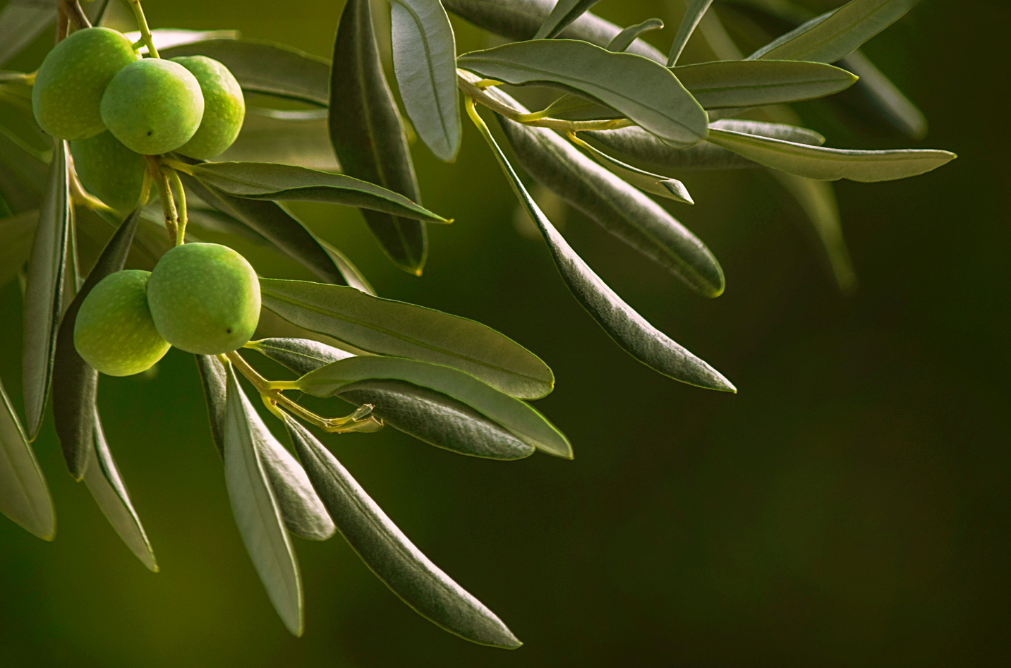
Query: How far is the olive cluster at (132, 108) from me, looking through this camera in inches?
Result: 6.1 in.
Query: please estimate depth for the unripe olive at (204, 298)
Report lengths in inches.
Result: 5.9 in.
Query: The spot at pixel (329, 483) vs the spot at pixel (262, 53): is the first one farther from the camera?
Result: No.
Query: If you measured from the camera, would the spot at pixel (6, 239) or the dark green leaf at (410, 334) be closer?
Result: The dark green leaf at (410, 334).
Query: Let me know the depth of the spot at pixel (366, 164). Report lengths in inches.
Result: 7.7 in.
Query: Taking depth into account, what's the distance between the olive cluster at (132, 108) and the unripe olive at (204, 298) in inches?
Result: 1.3 in.
